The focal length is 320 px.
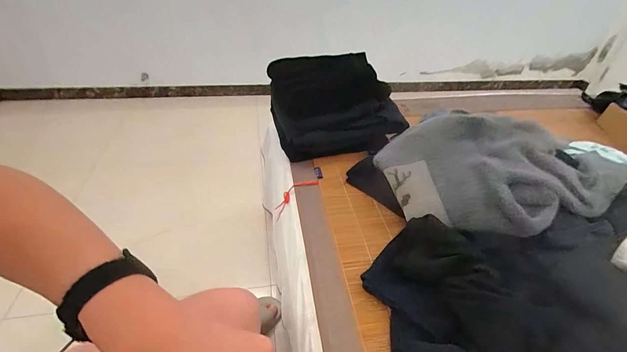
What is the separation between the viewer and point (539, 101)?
126.2cm

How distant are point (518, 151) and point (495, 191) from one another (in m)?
0.153

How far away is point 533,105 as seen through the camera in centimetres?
124.6

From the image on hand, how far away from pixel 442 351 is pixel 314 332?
0.692 ft

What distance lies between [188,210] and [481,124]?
4.975 ft

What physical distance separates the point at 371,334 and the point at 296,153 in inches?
20.29

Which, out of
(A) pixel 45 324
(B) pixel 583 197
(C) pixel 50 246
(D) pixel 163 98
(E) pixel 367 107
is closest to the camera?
(C) pixel 50 246

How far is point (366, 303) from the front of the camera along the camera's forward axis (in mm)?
562

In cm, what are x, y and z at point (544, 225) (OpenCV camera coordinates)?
(43.1, 9.3, 59.4)

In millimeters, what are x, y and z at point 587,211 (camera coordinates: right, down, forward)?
(586, 76, 678)

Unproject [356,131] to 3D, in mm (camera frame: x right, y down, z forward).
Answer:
(126, -128, 934)

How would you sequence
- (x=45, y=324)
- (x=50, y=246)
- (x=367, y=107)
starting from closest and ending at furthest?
(x=50, y=246) < (x=367, y=107) < (x=45, y=324)

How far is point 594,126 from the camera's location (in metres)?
1.183

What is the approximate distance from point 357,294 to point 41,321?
1126 millimetres

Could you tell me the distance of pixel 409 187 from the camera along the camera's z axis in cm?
70.1

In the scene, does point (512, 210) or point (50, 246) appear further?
point (512, 210)

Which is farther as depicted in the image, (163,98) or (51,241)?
(163,98)

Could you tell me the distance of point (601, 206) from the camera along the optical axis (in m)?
0.703

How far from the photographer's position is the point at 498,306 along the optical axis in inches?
17.86

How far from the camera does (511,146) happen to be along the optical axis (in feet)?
2.354

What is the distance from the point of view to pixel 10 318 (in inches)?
41.29

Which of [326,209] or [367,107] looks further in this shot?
[367,107]

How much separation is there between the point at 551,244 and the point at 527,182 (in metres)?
0.125
